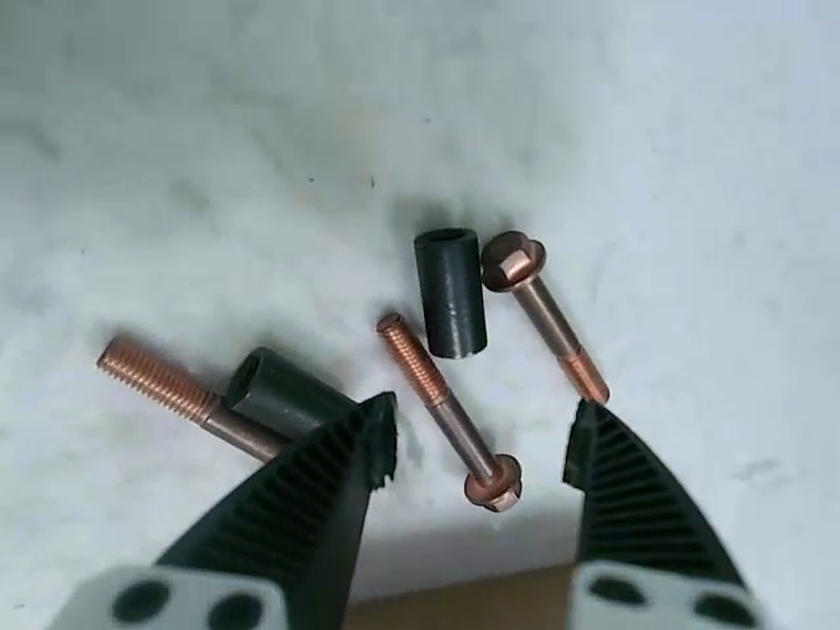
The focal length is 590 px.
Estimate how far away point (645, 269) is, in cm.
19.8
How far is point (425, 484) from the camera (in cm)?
18.9
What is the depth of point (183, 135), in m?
0.135
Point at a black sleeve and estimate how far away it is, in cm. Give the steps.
Pixel: (449, 293)
Edge pixels: (444, 228), (457, 359)
Size in the image = √((457 − 444)² + (359 − 228)²) = 132 px
True size ≈ 3.6 cm
Depth = focal length × true size ÷ size in the image = 590 × 3.6 ÷ 132 = 16.1 cm
